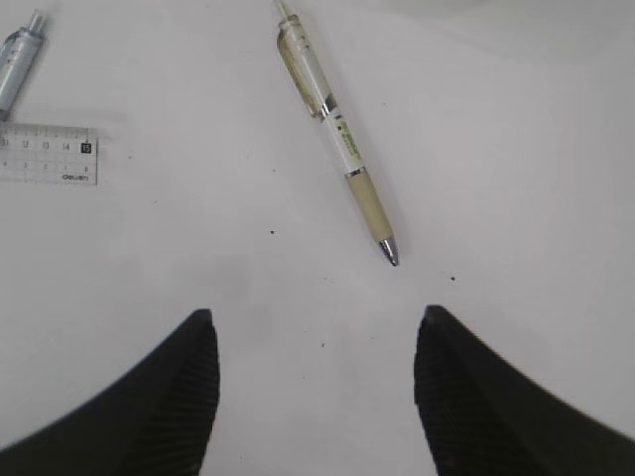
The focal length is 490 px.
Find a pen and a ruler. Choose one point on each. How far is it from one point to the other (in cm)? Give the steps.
Pen: at (301, 59), depth: about 24.4 cm
Ruler: at (45, 154), depth: about 25.2 cm
Difference across the image: about 14.0 cm
Depth difference = 25.2 - 24.4 = 0.8 cm
Distance = sqrt(difference across the image^2 + depth difference^2) = sqrt(14.0^2 + 0.8^2) = 14.0 cm
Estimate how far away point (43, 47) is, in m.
0.253
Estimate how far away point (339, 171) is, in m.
0.260
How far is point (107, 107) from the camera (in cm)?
25.6
